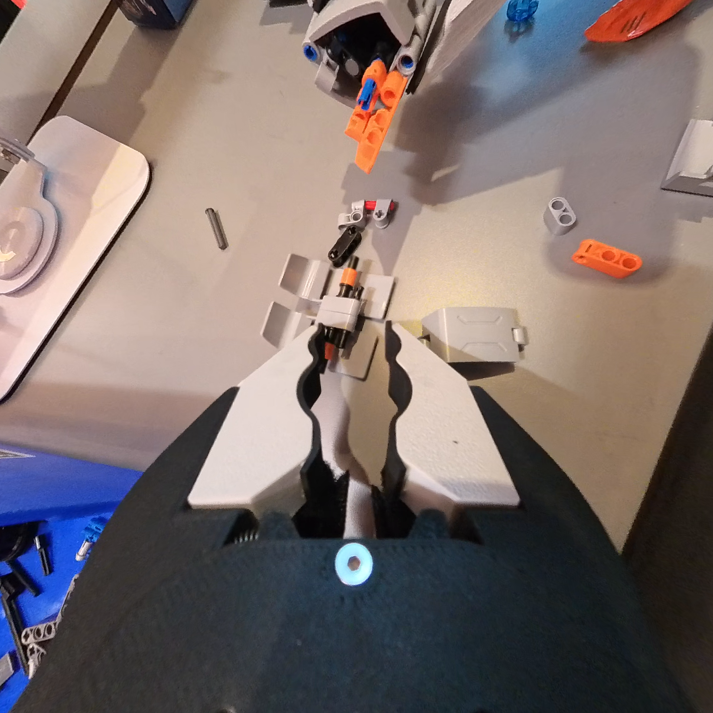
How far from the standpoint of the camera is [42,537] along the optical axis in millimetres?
181

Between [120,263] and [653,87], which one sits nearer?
[653,87]

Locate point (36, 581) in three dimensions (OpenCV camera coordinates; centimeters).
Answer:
(-19.1, 13.5, 17.9)

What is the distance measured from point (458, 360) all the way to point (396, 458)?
2.60 inches

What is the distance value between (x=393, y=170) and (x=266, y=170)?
0.087 meters

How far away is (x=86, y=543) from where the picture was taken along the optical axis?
16.9 cm

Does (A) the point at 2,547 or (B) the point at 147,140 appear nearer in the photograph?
(A) the point at 2,547

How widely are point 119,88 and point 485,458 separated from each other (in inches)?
15.74

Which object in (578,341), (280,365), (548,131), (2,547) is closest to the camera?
(280,365)

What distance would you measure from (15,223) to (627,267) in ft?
1.362

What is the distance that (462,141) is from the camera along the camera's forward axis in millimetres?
165

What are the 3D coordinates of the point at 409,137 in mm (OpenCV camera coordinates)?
(31, -127, 175)

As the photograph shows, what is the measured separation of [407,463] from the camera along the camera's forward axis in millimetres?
70

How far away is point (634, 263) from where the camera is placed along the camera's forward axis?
0.413ft

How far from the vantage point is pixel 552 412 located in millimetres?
129

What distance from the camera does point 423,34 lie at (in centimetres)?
10.8

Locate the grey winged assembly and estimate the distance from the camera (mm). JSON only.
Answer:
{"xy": [339, 308], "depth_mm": 148}

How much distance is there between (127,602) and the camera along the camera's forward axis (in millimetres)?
48
